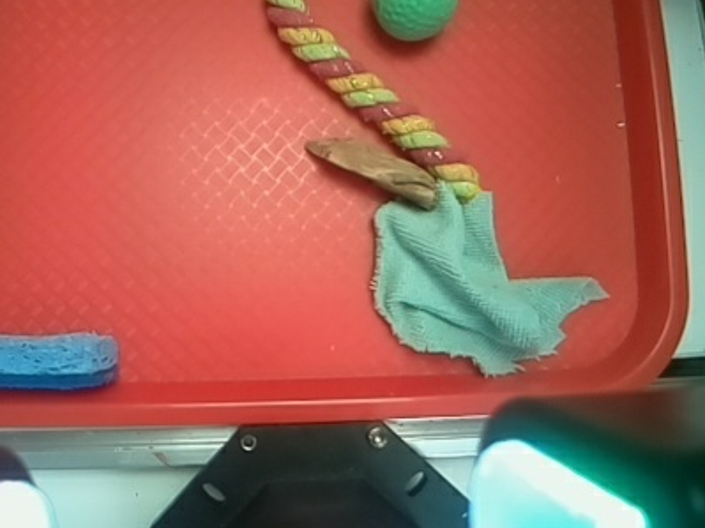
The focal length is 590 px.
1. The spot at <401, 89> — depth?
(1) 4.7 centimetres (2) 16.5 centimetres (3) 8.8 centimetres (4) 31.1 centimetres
(4) 31.1 centimetres
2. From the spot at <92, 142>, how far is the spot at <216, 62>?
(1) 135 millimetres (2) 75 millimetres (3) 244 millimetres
(2) 75 millimetres
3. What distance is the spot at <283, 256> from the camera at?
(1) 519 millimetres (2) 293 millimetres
(2) 293 millimetres
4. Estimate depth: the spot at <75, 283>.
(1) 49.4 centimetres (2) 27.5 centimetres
(2) 27.5 centimetres
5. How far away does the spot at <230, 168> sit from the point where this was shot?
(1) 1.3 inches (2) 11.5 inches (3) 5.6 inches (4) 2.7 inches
(2) 11.5 inches
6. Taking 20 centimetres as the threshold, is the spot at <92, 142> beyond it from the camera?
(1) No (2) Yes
(2) Yes
